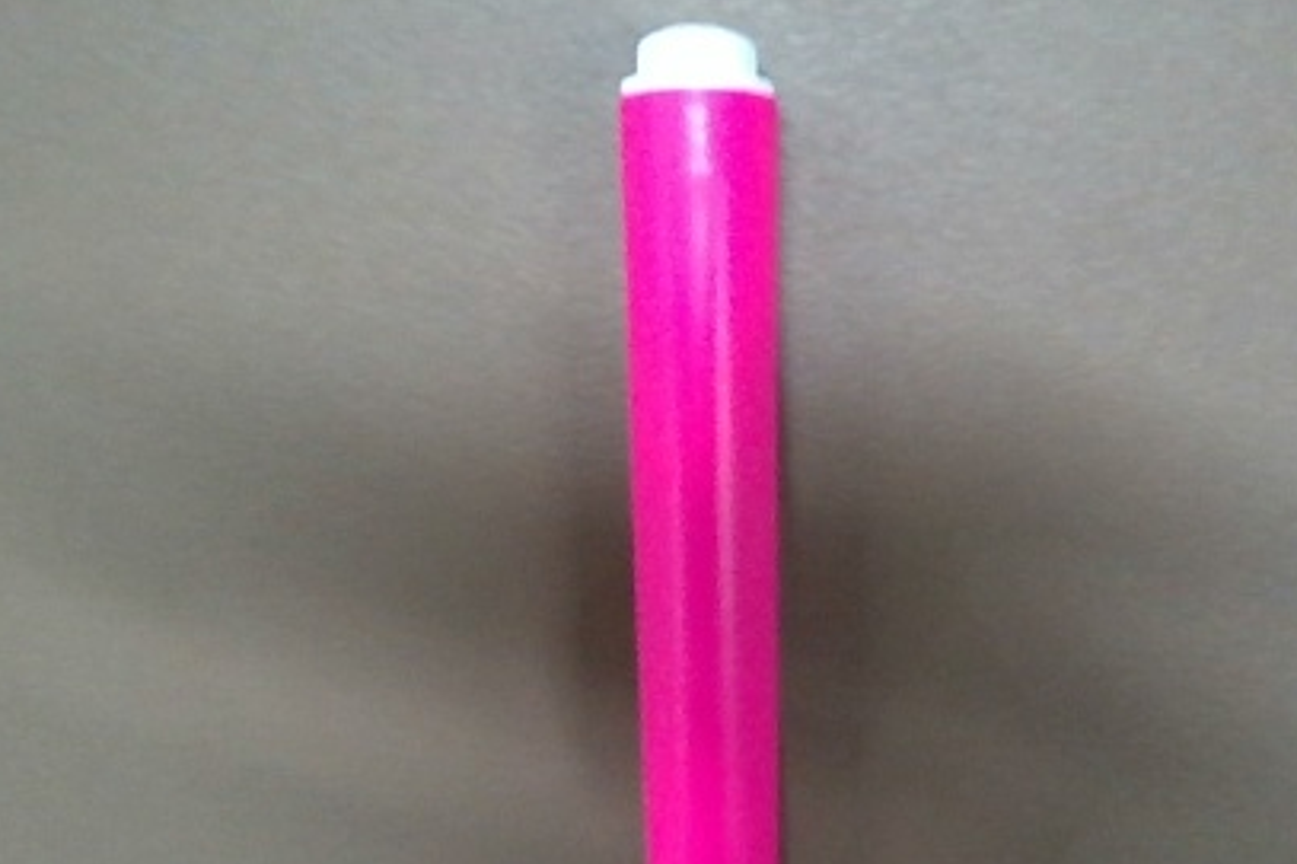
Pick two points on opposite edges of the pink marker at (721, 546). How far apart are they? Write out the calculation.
Actual size ≈ 1.4 cm
Edge pixels: (634, 547), (774, 546)
Size in pixels = √((774 − 634)² + (547 − 546)²) = 140 px
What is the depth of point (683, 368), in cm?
11.9
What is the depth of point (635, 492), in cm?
12.7
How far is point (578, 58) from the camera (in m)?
0.123
